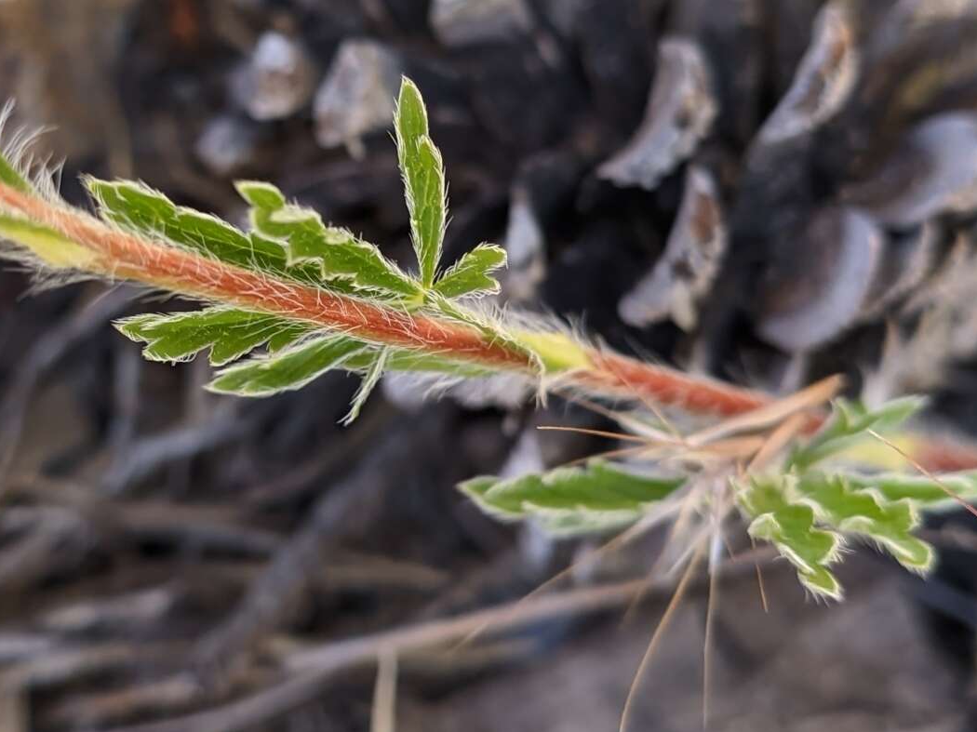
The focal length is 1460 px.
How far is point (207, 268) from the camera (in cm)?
7.6
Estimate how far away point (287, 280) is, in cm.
7.7
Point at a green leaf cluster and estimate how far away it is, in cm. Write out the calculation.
Position in the image: (309, 266)
Edges: (118, 323), (502, 255)
Apparent size = sqrt((502 - 118)**2 + (323 - 255)**2) = 390 px
Physical size ~ 2.1 cm
Distance = focal length * physical size / apparent size = 1460 * 2.1 / 390 = 7.9 cm
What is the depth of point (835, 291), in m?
0.114
